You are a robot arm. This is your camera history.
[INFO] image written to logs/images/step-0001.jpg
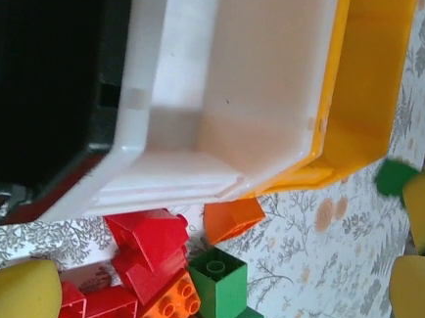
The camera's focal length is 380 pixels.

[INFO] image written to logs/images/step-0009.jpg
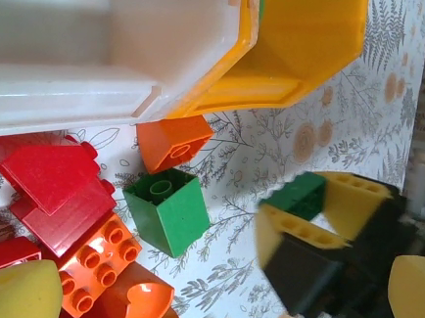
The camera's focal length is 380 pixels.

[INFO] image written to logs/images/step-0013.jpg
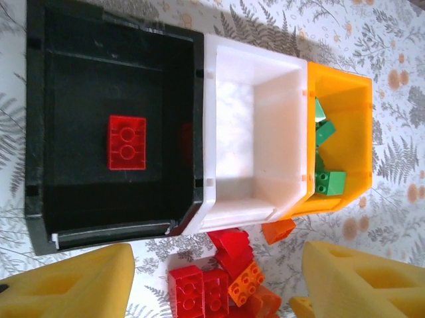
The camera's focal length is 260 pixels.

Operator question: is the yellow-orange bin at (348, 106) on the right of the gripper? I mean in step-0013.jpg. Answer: Yes.
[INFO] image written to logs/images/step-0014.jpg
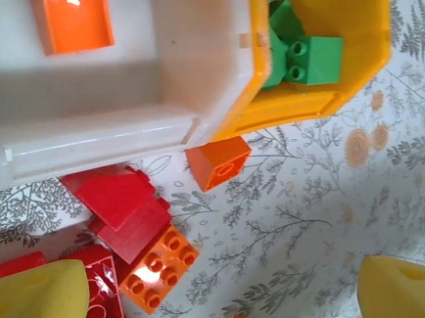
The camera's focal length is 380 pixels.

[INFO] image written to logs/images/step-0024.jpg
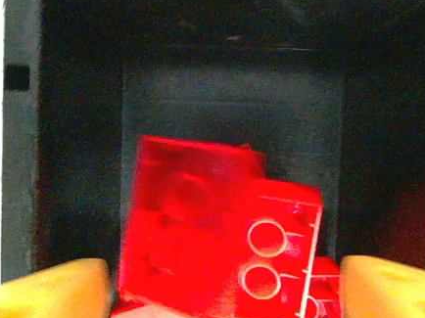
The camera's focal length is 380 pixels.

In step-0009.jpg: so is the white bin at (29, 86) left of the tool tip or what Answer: Yes.
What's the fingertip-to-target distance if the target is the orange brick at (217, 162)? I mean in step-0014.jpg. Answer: 14.4 centimetres.
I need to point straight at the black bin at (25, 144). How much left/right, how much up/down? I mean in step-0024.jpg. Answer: Left by 5.1 centimetres and up by 2.8 centimetres.
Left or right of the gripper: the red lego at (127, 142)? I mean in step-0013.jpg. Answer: Left.
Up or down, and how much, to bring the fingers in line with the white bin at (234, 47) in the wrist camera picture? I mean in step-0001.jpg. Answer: Up by 1.8 centimetres.
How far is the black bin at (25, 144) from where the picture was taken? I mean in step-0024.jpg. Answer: 9.6 centimetres.
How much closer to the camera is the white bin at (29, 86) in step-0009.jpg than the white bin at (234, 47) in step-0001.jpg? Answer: 10.4 centimetres.
